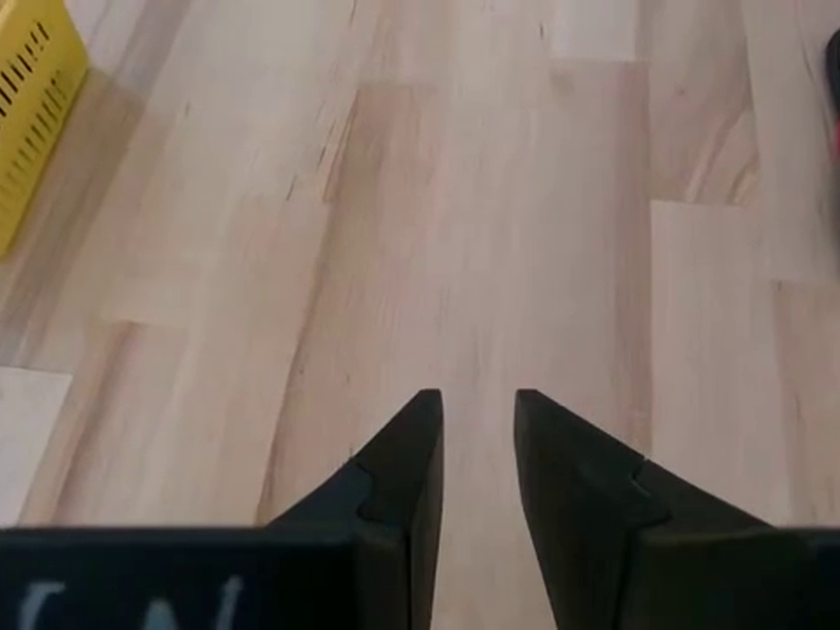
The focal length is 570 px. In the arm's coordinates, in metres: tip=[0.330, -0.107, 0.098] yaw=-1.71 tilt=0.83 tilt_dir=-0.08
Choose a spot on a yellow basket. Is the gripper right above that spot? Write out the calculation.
Yellow basket: at (11, 41)
Where the gripper would land: (477, 509)
Error right in the picture ≈ -0.196 m
Error up in the picture ≈ 0.186 m
Picture right, in the arm's axes = (cos(yaw), sin(yaw)) = (cos(-1.71), sin(-1.71)) = (-0.139, -0.990)
Picture up, in the arm's axes = (-sin(yaw), cos(yaw)) = (0.990, -0.139)
Move = error right * picture right + error up * picture up = -0.196 * (-0.139, -0.990) + 0.186 * (0.990, -0.139) = (0.211, 0.168) m
New position = tip + move = (0.330, -0.107) + (0.211, 0.168) = (0.541, 0.061) m
Length of the move = sqrt(0.211^2 + 0.168^2) = 0.270 m
Lined up (within 0.02 m)? 0.270 >= 0.02, so no
